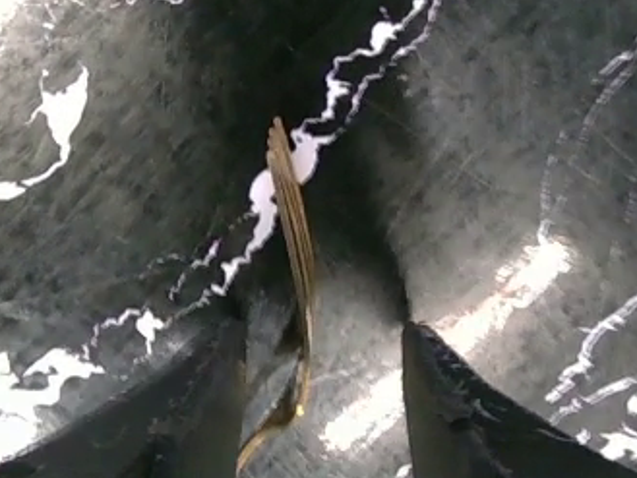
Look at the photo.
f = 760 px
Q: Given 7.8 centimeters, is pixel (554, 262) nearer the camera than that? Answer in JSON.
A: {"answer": false}
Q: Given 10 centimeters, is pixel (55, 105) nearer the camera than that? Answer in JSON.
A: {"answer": false}
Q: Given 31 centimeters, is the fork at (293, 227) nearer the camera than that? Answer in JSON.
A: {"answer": true}
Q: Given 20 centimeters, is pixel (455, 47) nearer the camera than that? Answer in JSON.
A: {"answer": true}
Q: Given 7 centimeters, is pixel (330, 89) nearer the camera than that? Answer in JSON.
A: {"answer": false}
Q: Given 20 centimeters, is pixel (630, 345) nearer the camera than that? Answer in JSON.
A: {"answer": true}
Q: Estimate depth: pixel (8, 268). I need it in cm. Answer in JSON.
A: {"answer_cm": 14.2}
